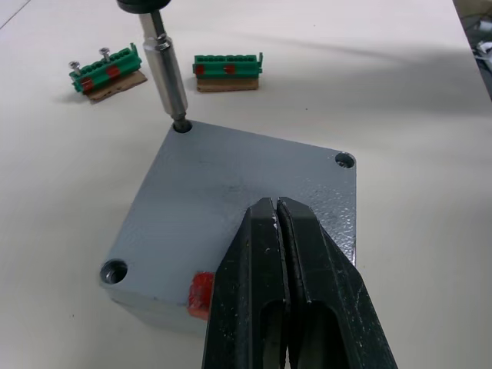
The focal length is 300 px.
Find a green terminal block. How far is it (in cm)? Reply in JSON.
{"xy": [91, 77], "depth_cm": 19.7}
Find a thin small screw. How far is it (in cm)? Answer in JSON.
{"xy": [104, 51], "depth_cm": 20.7}
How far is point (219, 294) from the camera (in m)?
0.061
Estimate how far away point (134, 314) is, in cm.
11.6
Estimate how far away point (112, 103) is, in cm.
20.2
